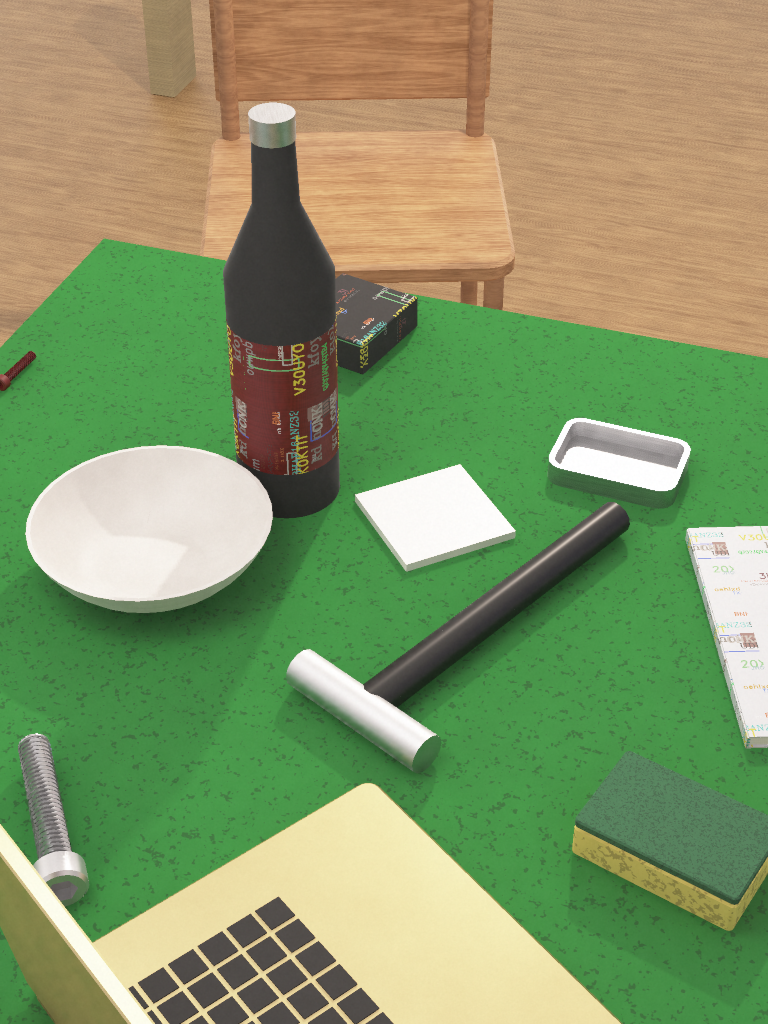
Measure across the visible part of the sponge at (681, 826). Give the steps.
True span ~ 7.0 cm
Edges: (649, 890), (702, 785)
Span in the image = sqrt((702 - 649)**2 + (890 - 785)**2) = 118 px
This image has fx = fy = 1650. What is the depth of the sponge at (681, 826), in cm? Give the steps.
Distance = focal length * true span / span in the image = 1650 * 7.0 / 118 = 97.9 cm
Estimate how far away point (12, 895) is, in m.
0.726
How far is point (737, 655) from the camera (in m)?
1.077
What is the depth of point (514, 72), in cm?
383.6
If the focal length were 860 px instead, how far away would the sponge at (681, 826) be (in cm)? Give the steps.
Distance = focal length * true span / span in the image = 860 * 7.0 / 118 = 51.0 cm
